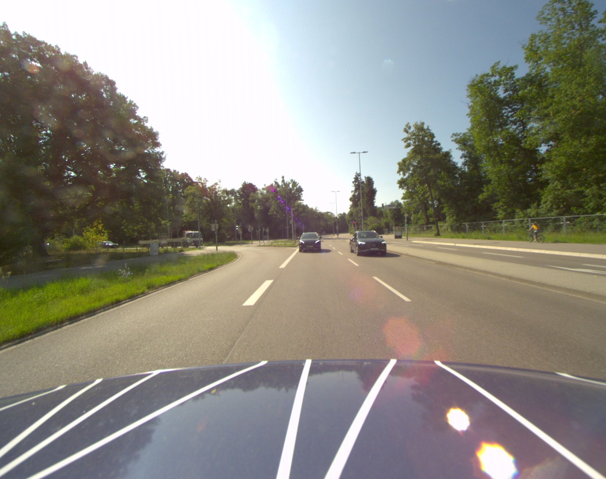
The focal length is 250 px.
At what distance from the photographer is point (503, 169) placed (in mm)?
29298

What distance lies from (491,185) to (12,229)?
47456 millimetres

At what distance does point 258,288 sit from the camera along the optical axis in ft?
25.9

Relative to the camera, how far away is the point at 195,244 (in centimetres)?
3961

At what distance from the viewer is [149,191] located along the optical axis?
2707 cm

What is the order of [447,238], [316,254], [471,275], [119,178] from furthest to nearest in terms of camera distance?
1. [447,238]
2. [119,178]
3. [316,254]
4. [471,275]

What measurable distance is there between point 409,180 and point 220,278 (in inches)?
1628

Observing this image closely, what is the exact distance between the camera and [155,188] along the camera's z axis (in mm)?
29369

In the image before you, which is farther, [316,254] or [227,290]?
[316,254]

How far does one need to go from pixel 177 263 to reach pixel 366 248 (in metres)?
11.3

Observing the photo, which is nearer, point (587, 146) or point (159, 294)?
point (159, 294)

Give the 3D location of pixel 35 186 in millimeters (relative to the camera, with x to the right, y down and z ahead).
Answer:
(-15071, -3007, 14460)

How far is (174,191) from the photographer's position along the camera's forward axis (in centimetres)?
6801

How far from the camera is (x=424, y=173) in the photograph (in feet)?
136

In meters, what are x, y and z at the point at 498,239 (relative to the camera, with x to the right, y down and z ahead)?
(20.43, 0.02, 25.70)

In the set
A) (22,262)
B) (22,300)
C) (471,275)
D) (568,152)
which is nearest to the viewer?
(22,300)

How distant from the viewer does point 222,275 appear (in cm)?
1128

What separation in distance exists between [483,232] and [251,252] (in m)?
30.8

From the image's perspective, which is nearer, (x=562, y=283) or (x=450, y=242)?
(x=562, y=283)

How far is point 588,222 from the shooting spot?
2182 centimetres

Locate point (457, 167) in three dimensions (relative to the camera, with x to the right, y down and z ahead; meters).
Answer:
(26.12, -12.17, 41.34)

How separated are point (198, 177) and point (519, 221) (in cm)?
5457

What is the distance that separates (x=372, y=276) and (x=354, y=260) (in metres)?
4.84
